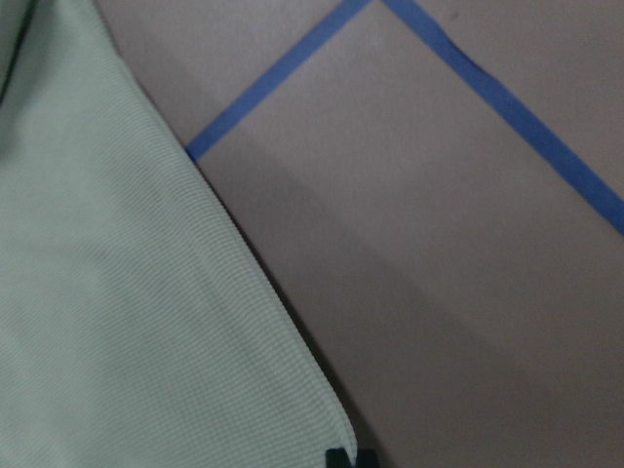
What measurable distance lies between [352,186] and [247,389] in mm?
101

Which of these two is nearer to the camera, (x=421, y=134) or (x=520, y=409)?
(x=520, y=409)

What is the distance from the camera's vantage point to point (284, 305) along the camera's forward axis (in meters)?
0.206

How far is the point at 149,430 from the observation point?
208mm

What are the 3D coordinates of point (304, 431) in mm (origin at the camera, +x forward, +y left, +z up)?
(184, 3, -81)

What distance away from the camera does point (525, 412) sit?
0.178m

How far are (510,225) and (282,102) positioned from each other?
0.384 feet

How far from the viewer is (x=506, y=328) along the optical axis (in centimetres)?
18.3

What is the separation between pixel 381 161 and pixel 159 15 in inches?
5.66

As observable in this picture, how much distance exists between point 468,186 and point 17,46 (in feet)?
0.840

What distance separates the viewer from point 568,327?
17.8 cm

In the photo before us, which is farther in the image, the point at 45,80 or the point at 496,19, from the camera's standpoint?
the point at 45,80

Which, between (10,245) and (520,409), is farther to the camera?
(10,245)

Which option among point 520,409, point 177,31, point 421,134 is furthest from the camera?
point 177,31

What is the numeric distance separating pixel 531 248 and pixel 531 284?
1.5 centimetres

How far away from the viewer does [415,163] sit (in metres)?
0.198

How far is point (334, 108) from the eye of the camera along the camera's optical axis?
0.687ft

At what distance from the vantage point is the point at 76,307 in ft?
0.745

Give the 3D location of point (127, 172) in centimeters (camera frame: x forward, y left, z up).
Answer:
(22.7, 9.4, 3.1)

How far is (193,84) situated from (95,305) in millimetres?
121

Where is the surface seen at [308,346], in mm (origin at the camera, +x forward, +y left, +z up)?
(202, 2, -51)

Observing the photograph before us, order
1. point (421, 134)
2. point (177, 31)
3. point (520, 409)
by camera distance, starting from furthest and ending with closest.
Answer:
point (177, 31) > point (421, 134) > point (520, 409)

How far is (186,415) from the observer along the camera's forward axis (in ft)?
0.668
